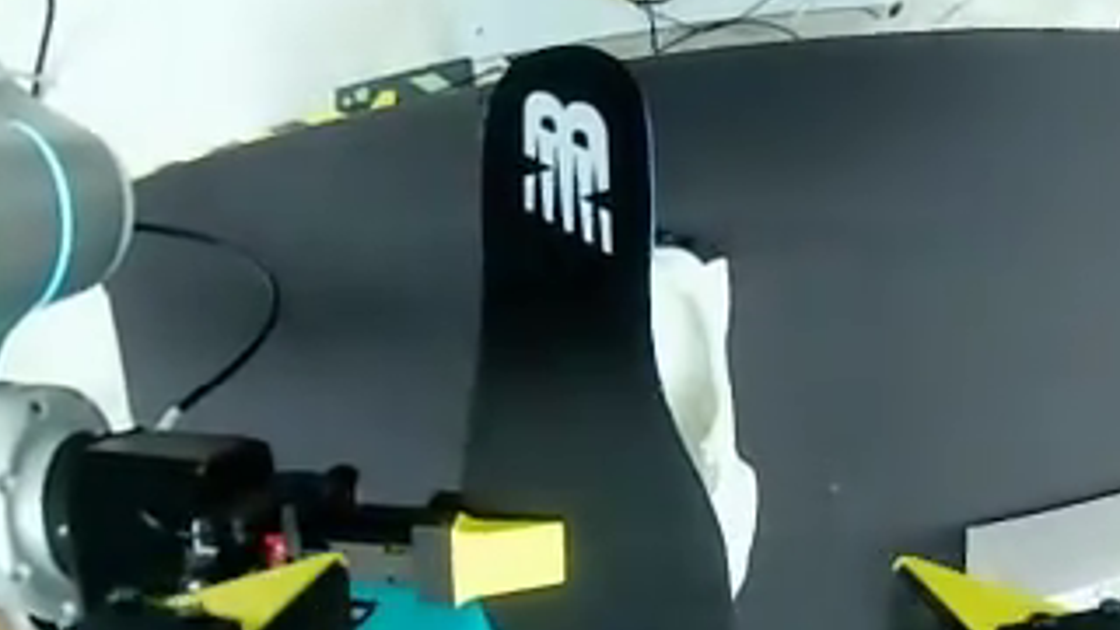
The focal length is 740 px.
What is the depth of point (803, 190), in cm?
54.3
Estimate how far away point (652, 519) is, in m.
0.245
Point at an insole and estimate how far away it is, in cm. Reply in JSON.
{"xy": [586, 400], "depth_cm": 24.6}
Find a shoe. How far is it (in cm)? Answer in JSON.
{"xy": [698, 379], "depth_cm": 49.2}
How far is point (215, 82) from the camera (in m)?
1.412
